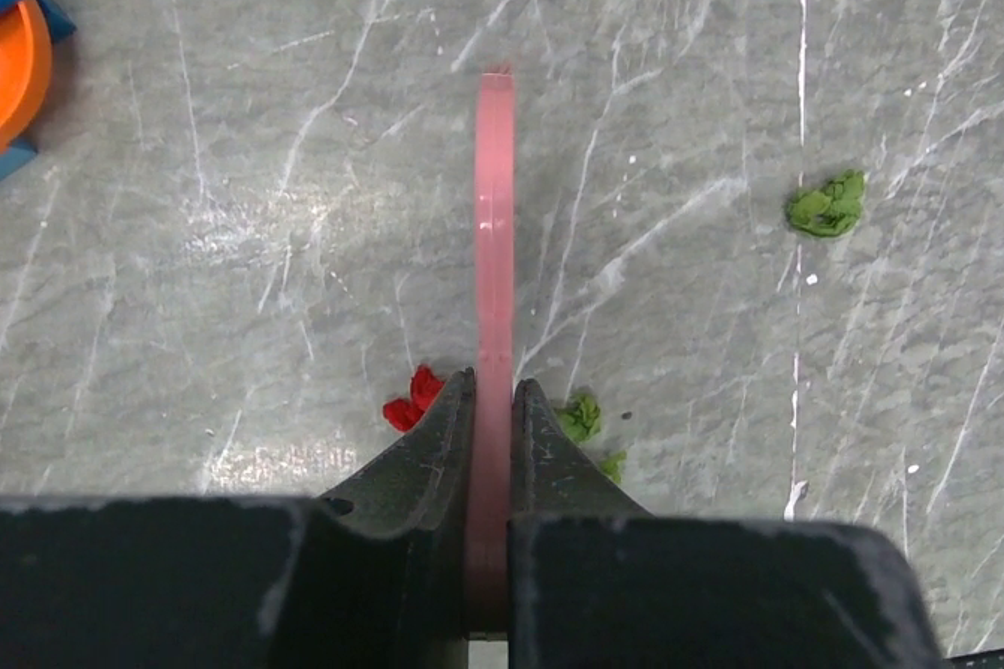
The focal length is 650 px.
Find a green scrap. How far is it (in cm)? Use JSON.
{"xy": [822, 211], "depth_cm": 35.0}
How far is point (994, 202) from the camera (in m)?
0.391
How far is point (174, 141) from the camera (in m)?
0.294
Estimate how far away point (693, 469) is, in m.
0.368
